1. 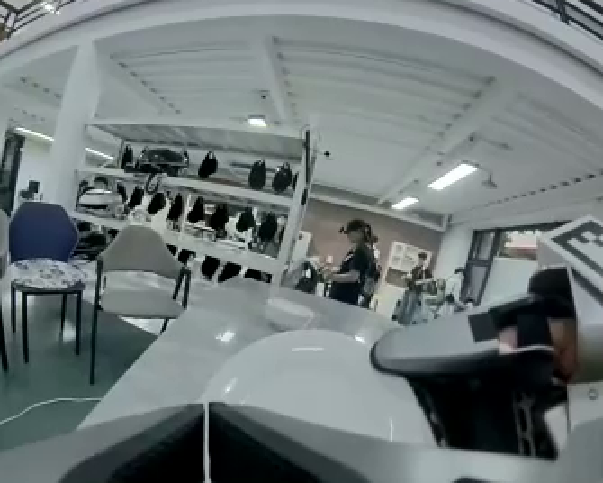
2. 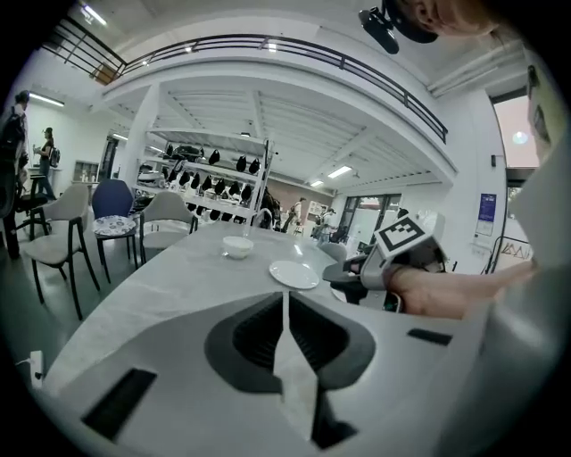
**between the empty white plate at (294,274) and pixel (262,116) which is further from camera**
pixel (262,116)

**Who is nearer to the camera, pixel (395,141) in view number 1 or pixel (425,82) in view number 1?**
pixel (425,82) in view number 1

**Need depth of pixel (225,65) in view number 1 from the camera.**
8.7ft

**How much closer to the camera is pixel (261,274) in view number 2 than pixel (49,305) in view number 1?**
3.6ft

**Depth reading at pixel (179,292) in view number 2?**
0.7ft

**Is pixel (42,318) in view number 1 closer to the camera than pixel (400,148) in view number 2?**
yes

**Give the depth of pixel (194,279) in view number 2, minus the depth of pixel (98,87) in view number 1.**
-5.4ft

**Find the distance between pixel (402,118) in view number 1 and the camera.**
10.4ft

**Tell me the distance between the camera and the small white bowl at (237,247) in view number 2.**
1.3ft

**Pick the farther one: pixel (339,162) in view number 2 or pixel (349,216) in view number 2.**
pixel (349,216) in view number 2

